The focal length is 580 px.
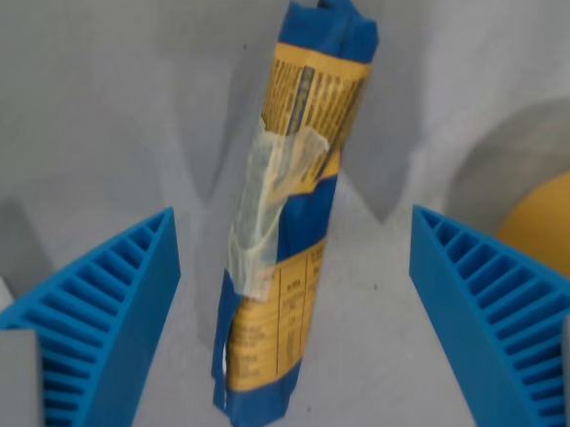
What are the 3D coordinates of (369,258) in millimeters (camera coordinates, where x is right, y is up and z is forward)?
(33, -17, 226)

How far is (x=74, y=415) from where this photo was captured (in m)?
0.090

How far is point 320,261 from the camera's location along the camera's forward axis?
0.214m

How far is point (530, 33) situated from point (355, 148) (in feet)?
0.224

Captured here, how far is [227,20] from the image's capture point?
195 mm

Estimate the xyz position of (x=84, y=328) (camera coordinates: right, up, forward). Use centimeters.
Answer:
(-3.5, -2.0, 10.3)

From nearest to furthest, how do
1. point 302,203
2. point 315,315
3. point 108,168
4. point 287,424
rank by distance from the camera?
point 302,203 < point 108,168 < point 315,315 < point 287,424

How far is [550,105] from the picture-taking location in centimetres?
20.4

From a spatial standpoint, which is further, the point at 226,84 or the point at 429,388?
the point at 429,388

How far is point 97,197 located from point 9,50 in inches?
2.23

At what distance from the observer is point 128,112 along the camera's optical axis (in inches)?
8.11

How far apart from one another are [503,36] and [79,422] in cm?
17.4

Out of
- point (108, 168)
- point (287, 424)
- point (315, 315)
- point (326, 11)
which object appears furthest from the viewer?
point (287, 424)

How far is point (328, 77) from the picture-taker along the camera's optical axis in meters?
0.163

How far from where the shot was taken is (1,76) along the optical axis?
0.202 meters

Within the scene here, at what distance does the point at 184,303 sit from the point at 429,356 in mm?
103

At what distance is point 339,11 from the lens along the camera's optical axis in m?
0.164

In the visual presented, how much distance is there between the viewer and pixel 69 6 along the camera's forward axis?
19.4 centimetres

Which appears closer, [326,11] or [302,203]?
[326,11]

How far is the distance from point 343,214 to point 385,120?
0.125ft

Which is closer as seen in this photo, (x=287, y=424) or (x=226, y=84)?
(x=226, y=84)

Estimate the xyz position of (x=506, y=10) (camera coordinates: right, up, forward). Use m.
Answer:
(0.072, 0.066, 0.192)

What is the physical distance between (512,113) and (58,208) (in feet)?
0.547
